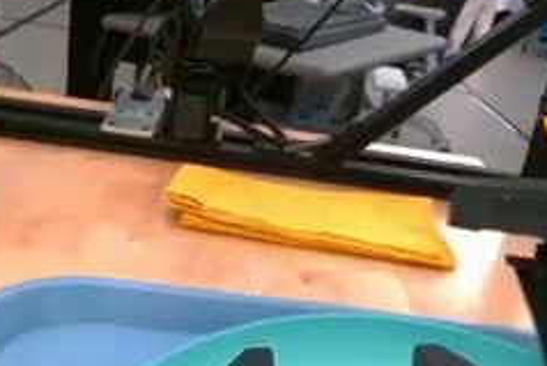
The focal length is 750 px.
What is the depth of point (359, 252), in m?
0.593
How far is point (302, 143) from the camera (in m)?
0.759
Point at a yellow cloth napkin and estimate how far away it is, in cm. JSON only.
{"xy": [371, 224], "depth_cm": 62.9}
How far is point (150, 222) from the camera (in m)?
0.587
